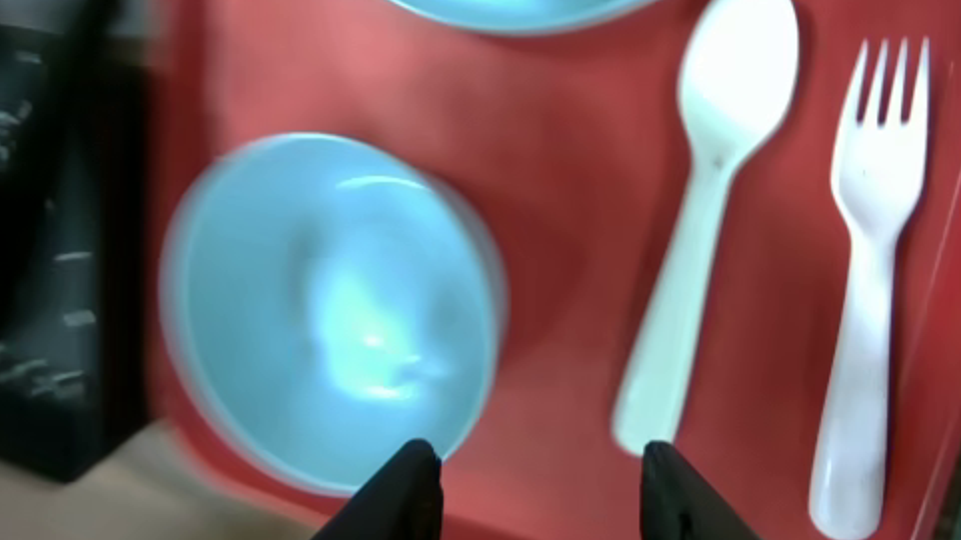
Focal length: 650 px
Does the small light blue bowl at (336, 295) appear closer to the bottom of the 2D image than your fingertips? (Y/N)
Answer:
N
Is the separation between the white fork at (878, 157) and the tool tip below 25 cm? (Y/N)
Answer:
Y
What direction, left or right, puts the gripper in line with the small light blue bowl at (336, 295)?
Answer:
Left
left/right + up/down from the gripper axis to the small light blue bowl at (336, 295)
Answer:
8.0 cm left / 5.8 cm down
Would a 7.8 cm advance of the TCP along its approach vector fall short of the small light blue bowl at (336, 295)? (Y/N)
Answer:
Y
